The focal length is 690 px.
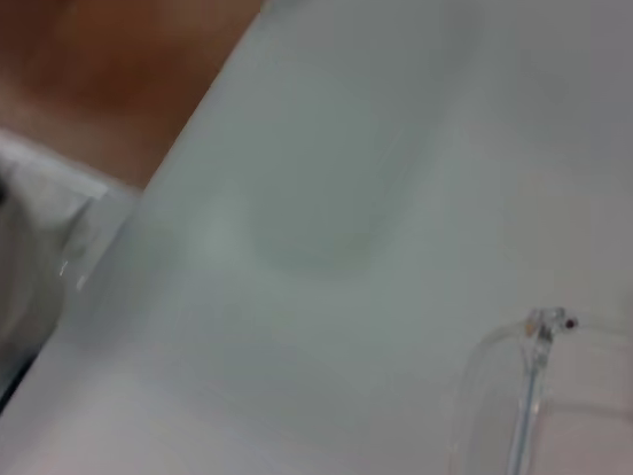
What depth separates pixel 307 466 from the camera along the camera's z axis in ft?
0.92

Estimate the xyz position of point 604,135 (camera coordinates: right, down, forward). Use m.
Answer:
(0.142, -0.050, 0.350)

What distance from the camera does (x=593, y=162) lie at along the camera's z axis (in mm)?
344

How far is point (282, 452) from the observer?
283 millimetres

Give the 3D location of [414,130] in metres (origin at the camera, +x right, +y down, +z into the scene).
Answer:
(0.048, -0.052, 0.342)

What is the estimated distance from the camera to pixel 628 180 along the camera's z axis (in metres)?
0.34

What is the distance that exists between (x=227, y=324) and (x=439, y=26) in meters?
0.19

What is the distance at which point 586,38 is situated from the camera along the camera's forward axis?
1.215 feet

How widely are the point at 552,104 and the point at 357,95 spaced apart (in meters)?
0.10

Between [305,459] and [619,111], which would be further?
[619,111]

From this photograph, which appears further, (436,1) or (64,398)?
(436,1)

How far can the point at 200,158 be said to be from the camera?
1.068 feet

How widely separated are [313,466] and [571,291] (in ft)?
0.46

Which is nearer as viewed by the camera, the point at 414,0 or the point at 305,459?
the point at 305,459

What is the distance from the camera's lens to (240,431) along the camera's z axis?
0.932 ft

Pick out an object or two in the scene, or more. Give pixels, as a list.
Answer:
- glasses [517,418]

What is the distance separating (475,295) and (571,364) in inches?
1.98

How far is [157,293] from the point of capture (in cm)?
30.1
